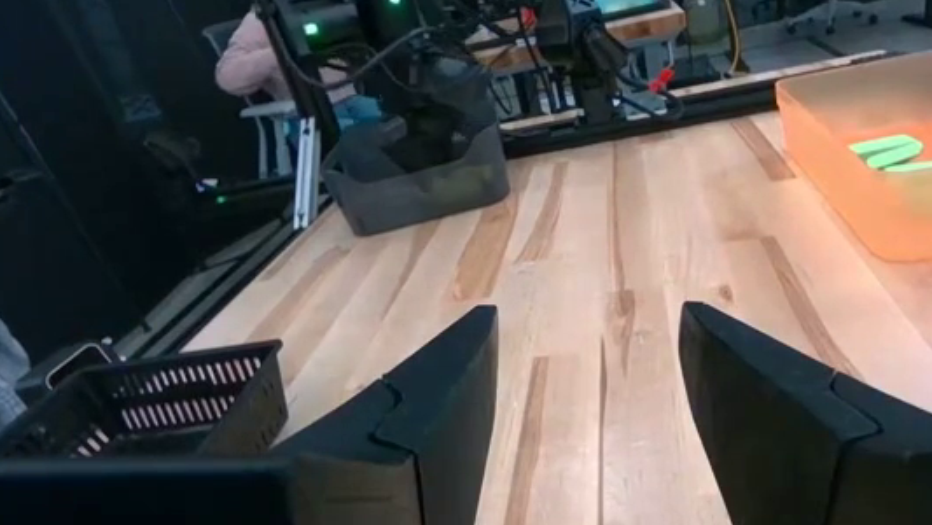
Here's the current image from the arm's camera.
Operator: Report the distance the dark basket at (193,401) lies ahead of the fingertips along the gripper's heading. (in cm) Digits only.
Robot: 21.2
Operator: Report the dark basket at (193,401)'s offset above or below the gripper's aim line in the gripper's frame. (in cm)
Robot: down 17.0
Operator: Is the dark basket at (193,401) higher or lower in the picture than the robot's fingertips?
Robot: lower
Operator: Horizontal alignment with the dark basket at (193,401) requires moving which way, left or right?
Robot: left
